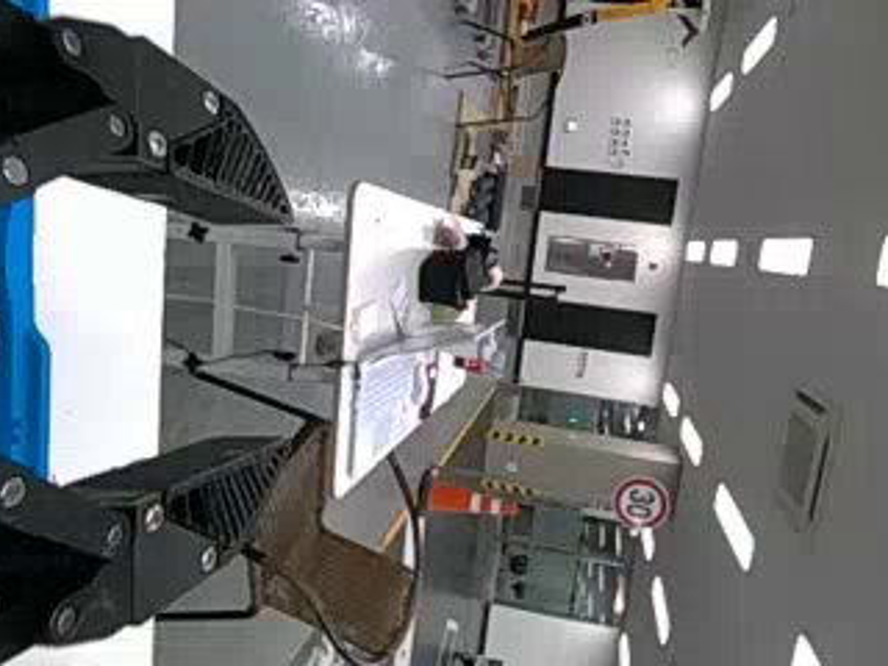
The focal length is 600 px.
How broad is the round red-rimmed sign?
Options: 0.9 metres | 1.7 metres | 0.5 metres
0.5 metres
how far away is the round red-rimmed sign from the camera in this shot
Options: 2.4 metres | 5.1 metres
5.1 metres
